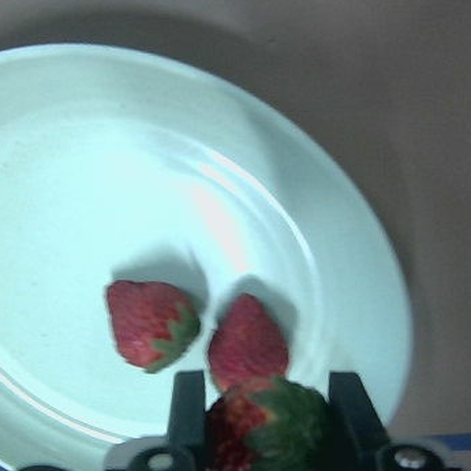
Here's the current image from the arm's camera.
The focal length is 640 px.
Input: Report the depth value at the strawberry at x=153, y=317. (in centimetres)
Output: 23.5 cm
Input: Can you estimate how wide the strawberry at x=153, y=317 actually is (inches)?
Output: 1.3 in
